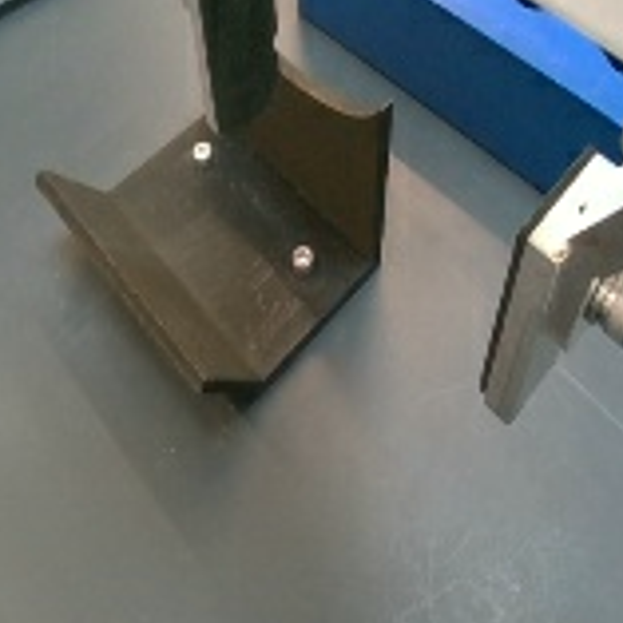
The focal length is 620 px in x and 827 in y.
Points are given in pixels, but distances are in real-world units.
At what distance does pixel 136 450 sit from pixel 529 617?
16.7cm

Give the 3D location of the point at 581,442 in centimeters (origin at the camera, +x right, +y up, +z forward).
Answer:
(11.7, -4.3, 26.2)

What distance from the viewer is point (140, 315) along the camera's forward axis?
25.3 cm

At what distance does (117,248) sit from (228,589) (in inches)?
4.77

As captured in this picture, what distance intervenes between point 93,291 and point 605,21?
273mm

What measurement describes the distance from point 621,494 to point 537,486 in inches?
1.37

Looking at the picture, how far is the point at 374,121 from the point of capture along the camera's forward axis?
0.25m

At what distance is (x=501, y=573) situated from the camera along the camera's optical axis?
23.8cm

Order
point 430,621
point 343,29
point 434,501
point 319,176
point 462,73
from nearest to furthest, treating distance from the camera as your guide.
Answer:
point 430,621, point 434,501, point 319,176, point 462,73, point 343,29

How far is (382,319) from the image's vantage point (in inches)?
11.53

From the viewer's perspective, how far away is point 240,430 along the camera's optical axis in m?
0.27

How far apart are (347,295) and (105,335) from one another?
0.11 m

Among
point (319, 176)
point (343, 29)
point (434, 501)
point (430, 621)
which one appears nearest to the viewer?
point (430, 621)

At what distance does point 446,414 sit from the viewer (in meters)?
0.27

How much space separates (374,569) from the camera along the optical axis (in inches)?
9.46

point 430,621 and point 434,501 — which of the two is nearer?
point 430,621

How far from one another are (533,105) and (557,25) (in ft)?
0.11

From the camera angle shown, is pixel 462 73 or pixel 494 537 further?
pixel 462 73

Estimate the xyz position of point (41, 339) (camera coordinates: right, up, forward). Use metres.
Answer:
(-0.126, -0.010, 0.292)

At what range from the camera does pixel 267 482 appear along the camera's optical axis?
25.8 centimetres

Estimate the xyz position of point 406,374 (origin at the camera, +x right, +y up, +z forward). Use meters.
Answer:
(0.043, -0.022, 0.279)

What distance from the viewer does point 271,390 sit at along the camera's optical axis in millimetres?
277

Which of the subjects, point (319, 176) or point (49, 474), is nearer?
point (49, 474)
